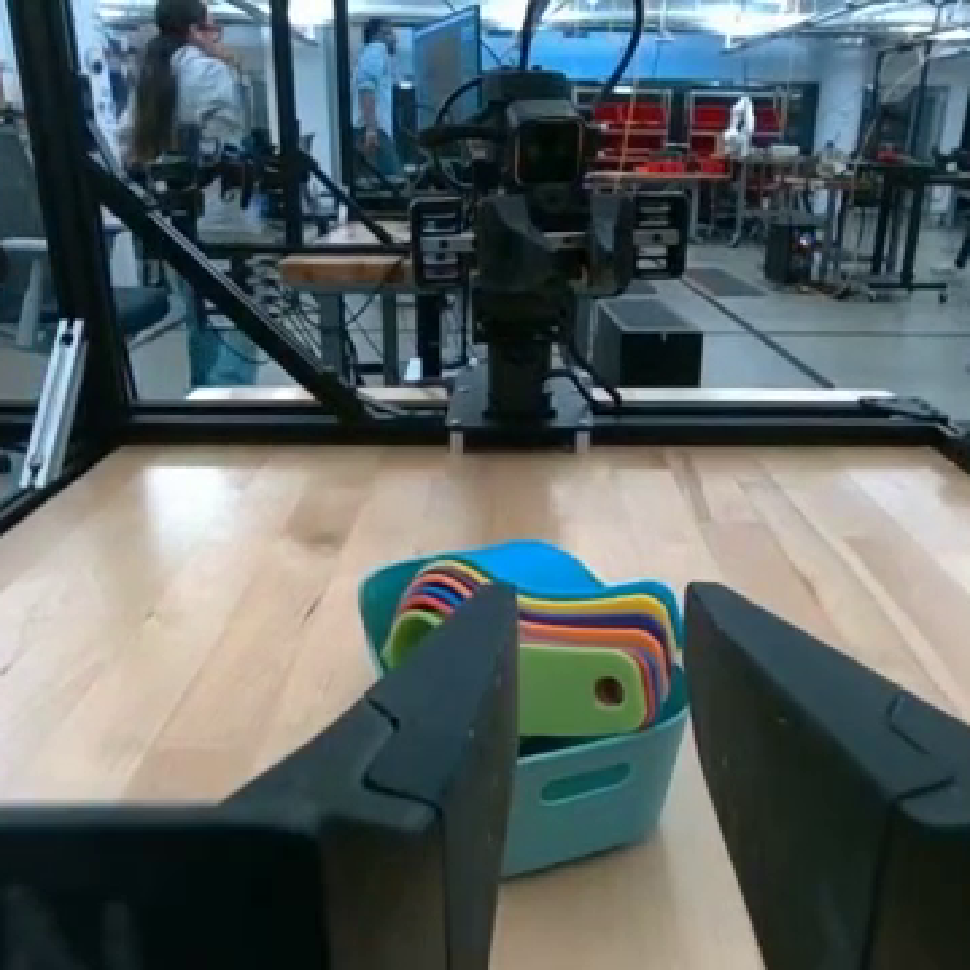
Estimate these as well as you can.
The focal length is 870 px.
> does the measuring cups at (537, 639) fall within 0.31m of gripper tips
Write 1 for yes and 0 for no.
1
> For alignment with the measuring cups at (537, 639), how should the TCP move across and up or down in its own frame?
left 0.009m and down 0.103m
